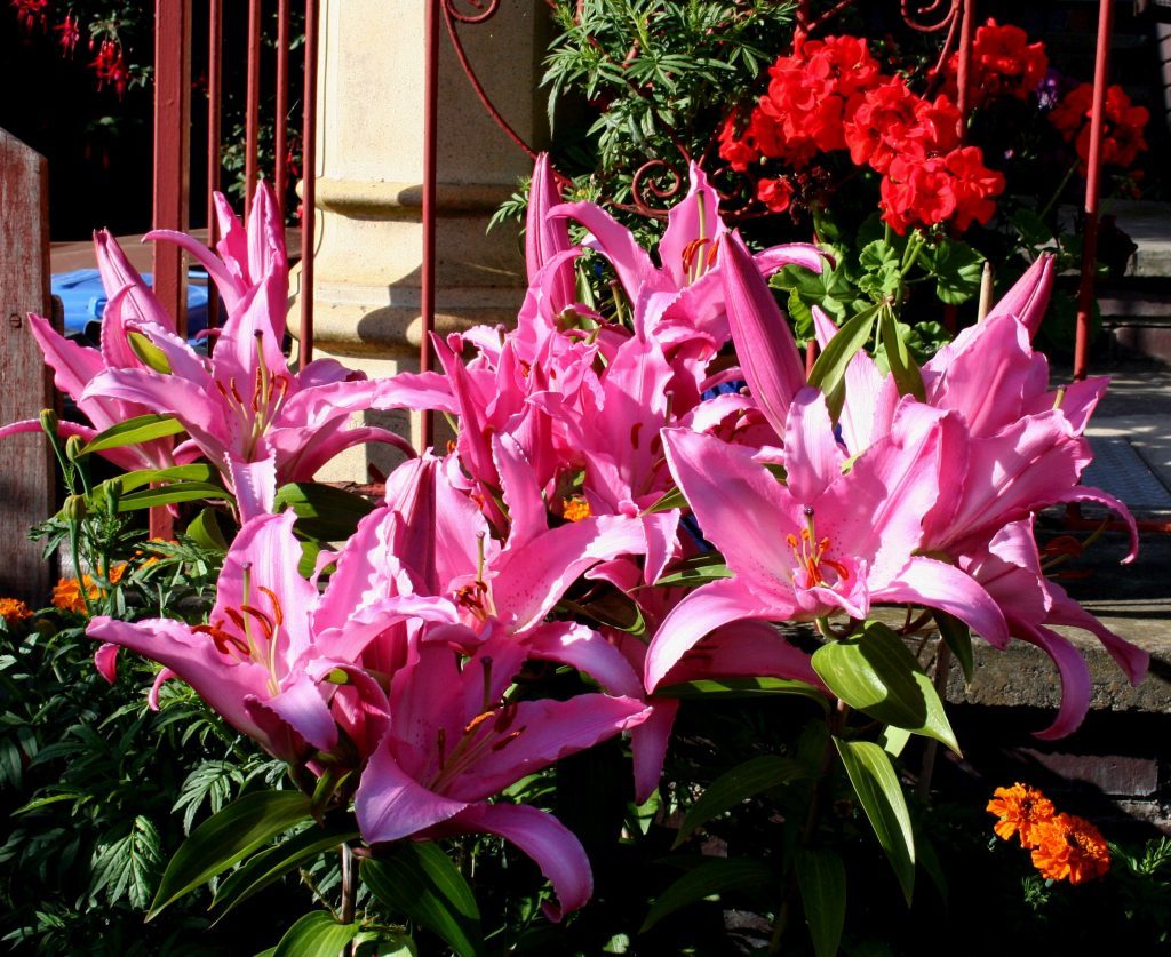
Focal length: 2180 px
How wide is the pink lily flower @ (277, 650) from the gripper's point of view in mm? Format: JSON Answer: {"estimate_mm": 152}
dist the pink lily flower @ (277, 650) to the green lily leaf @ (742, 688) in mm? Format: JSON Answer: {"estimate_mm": 256}
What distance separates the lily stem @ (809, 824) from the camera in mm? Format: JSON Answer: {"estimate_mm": 1283}
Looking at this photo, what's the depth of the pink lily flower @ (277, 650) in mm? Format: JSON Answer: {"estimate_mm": 1150}
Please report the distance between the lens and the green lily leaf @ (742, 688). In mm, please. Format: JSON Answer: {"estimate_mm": 1199}
